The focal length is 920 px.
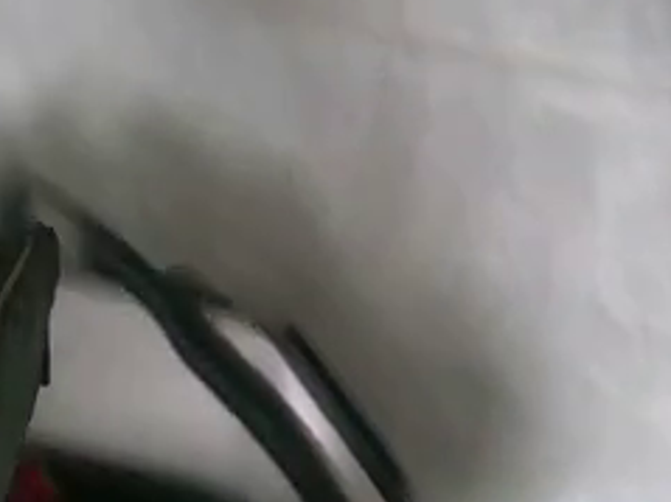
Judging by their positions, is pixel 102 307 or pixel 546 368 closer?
pixel 102 307

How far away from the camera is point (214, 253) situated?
0.77 metres

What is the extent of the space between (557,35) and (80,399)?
1.530 ft

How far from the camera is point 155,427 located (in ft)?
1.63

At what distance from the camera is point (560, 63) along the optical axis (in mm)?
733

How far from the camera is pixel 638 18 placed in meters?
0.72

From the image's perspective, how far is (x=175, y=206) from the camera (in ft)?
2.54

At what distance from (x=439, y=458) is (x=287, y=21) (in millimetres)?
380

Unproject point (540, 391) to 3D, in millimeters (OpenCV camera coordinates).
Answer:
(163, 112, 726)

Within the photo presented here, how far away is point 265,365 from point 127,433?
0.277 ft

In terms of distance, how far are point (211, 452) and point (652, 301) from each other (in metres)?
0.39

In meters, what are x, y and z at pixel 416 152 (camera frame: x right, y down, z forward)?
(0.067, -0.079, 0.746)

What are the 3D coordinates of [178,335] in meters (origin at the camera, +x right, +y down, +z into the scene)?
(-0.084, 0.045, 0.492)

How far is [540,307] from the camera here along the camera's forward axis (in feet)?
2.39

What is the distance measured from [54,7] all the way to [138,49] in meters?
0.09

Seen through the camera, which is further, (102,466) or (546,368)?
(546,368)

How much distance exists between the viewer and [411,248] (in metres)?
0.74

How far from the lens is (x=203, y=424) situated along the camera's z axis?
0.49m

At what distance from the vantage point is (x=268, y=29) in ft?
2.52

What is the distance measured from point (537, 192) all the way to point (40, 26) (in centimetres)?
44.4
